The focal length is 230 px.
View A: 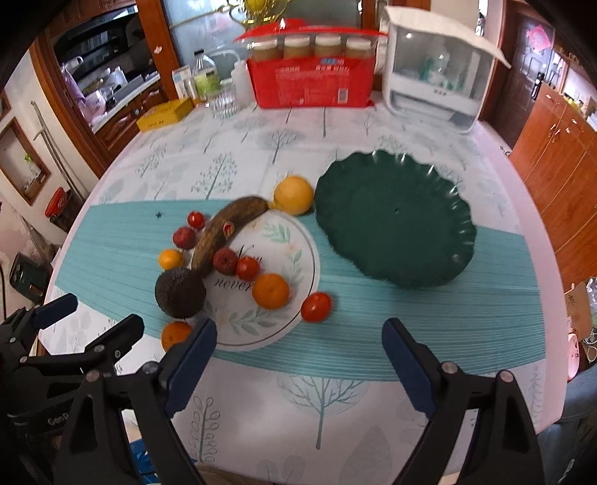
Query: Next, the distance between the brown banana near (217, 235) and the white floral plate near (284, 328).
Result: approximately 14.3 cm
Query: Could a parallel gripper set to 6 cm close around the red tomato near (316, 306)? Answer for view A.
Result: yes
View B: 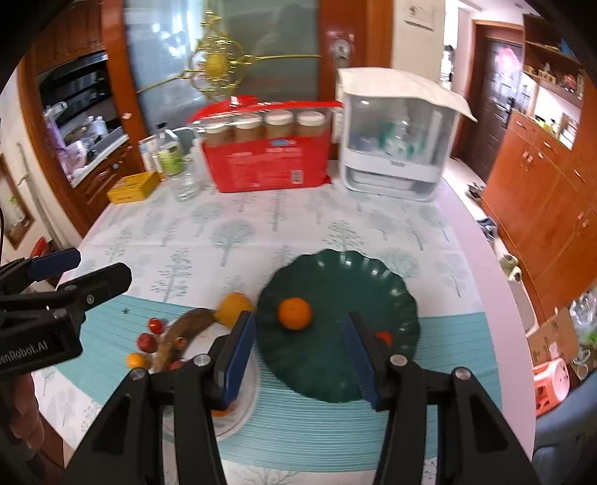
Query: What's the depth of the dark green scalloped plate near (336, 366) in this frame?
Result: approximately 28.0 cm
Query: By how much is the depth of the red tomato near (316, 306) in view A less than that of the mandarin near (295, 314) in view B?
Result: 7.2 cm
